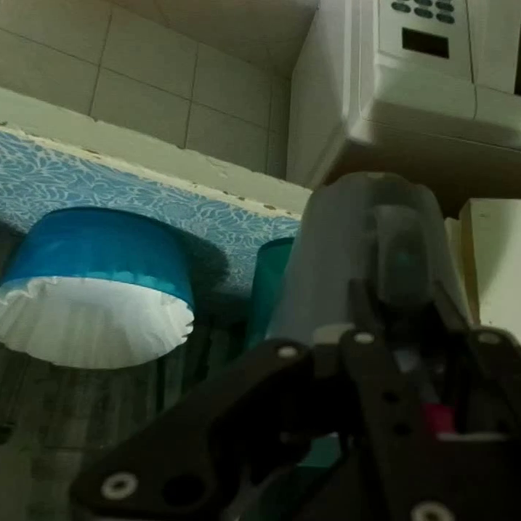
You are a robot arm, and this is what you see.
What's the distance to the blue tub near <99, 243> from the camera position? Roughly is fine.
12 inches

How wide does the hand have to open to take the blue tub near <99, 243>? Roughly is fine.
4 inches

